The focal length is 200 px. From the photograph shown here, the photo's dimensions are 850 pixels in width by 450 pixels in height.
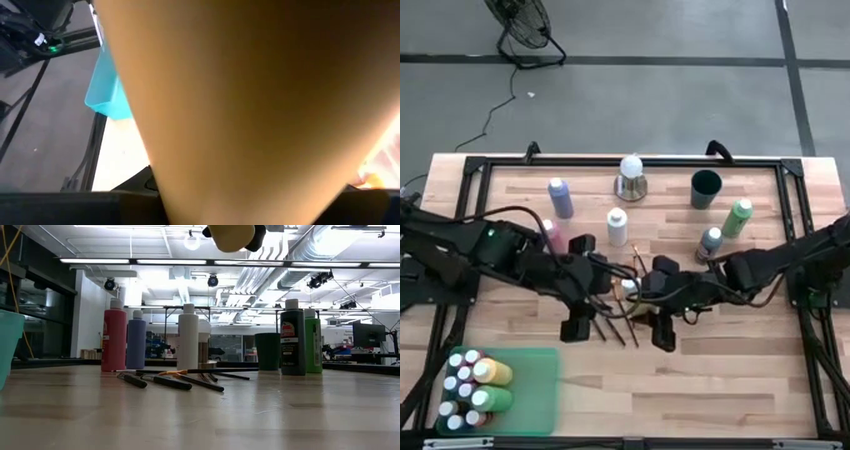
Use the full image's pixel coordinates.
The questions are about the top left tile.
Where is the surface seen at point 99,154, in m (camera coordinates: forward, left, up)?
(0.370, 0.192, -0.077)

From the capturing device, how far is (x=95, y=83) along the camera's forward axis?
38.2cm

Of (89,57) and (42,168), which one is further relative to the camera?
(89,57)

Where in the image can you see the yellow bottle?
(251,107)

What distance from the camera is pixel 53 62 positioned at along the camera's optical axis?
2.042 metres

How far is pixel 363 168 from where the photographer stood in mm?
271

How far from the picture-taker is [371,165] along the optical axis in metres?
0.271

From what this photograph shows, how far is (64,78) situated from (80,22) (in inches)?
34.74

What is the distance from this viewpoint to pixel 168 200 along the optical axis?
63 millimetres

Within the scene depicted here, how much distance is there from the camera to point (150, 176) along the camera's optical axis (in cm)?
6.5

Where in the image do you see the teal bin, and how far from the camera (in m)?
[107,93], 0.418 m

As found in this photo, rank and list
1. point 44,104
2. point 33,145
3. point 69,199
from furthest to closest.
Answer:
1. point 44,104
2. point 33,145
3. point 69,199

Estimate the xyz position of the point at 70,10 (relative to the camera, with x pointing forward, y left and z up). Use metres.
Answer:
(2.573, 1.715, 1.312)

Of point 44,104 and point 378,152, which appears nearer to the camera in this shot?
point 378,152

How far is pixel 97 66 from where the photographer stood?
1.308 ft

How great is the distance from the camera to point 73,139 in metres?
1.474

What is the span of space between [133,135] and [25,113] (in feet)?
6.412

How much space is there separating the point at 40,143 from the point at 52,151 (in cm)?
15.5

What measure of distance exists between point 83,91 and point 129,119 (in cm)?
159.5
